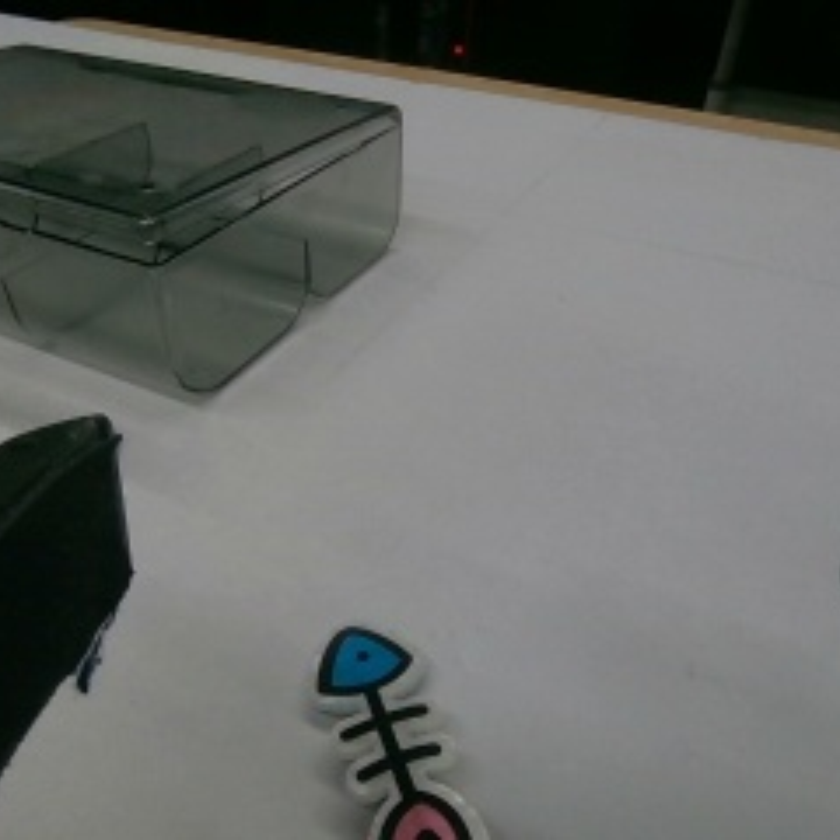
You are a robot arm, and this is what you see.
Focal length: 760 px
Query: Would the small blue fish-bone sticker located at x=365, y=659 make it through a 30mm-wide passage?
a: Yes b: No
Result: a
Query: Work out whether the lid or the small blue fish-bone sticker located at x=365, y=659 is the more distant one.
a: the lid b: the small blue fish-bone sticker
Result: a
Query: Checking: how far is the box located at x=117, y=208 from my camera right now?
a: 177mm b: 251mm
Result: a
